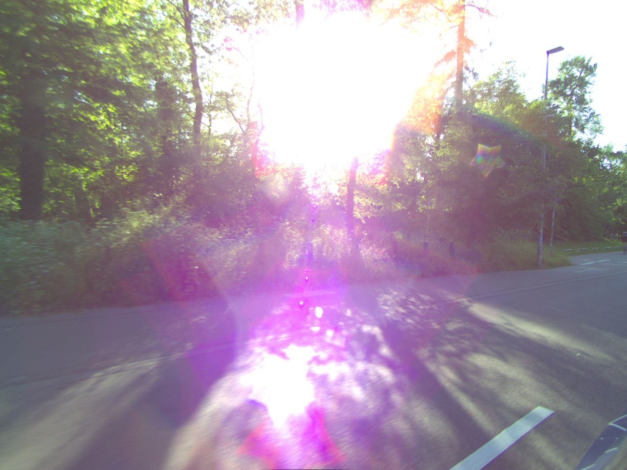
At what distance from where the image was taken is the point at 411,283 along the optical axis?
392 inches

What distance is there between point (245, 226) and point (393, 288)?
3695 mm

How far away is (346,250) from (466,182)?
8.52 metres

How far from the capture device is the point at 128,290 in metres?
6.60

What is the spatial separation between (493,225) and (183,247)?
43.9 ft

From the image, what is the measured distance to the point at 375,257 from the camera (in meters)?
10.6

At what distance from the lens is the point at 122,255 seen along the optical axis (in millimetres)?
6681

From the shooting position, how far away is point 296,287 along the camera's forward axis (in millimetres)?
8739

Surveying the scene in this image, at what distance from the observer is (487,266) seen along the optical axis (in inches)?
536

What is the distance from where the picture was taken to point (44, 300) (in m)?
6.01

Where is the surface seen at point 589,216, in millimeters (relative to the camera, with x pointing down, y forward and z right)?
(-1736, 37823, 26646)

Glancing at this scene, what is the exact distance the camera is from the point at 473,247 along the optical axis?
45.3 feet

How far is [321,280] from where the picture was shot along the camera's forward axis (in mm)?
9208

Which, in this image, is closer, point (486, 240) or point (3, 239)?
point (3, 239)

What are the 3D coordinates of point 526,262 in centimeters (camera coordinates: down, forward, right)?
(106, 1567, 854)

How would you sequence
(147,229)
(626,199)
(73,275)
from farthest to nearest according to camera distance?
(626,199) > (147,229) > (73,275)

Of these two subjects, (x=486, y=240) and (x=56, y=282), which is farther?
(x=486, y=240)

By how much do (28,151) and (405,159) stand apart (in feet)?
40.9

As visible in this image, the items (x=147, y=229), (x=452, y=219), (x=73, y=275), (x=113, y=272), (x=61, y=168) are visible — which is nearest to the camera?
(x=73, y=275)

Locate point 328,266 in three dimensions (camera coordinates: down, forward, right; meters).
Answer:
(0.74, 9.42, 0.38)

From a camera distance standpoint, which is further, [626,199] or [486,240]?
[626,199]

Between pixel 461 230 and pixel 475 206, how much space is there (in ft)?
3.54

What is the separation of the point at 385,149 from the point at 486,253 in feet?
17.1
